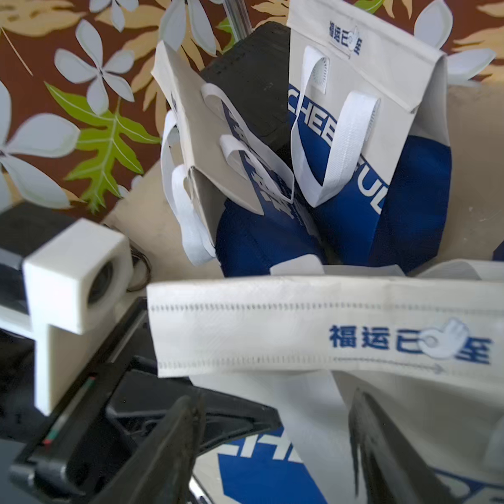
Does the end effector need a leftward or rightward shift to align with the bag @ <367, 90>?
right
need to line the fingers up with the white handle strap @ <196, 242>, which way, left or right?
left
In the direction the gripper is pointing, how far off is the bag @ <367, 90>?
0.184 metres
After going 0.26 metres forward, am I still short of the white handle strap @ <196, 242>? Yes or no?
no
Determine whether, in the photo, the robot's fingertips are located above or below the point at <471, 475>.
above
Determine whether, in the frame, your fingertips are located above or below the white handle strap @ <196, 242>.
below
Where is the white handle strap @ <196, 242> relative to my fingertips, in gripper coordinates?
0.076 metres to the left; 0.029 metres down; 0.190 metres forward
